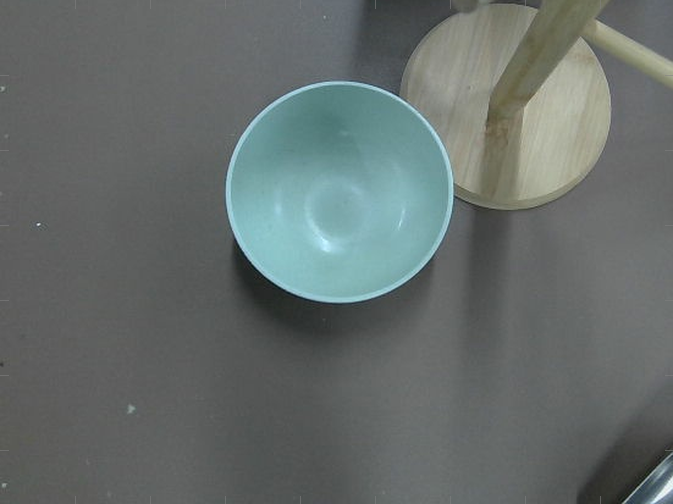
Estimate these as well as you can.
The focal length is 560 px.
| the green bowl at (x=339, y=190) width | 0.13m. |
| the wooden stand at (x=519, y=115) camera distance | 0.39m. |
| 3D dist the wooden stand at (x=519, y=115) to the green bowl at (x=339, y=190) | 0.14m. |
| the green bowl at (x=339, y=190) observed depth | 0.38m. |
